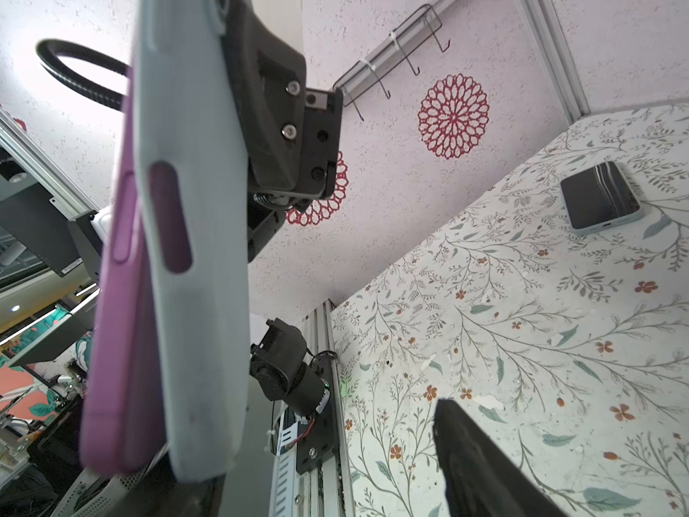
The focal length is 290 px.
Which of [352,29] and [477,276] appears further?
[352,29]

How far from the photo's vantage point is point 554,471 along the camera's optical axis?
0.815ft

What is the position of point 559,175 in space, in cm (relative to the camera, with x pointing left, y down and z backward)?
(-39.4, -14.3, -54.1)

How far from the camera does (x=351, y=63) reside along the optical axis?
0.619 metres

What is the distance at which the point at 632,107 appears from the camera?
58.1cm

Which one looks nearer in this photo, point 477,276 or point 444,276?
point 477,276

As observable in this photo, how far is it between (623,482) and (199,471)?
0.988 ft

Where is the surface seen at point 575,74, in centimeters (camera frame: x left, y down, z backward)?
(-51.2, -38.4, -64.9)

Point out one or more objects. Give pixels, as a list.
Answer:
- phone case [201,291]
- purple phone [121,322]

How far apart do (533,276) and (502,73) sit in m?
0.503

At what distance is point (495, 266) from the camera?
469mm

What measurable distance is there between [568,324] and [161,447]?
39.1 cm

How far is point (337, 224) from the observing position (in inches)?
28.53

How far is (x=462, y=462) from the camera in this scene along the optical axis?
7.7 cm

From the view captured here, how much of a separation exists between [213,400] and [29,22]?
880 mm

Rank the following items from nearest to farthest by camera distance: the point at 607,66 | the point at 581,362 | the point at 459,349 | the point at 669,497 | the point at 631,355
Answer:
the point at 669,497 → the point at 631,355 → the point at 581,362 → the point at 459,349 → the point at 607,66

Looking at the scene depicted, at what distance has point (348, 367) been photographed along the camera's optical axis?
1.694 feet

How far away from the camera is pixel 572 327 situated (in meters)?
0.324
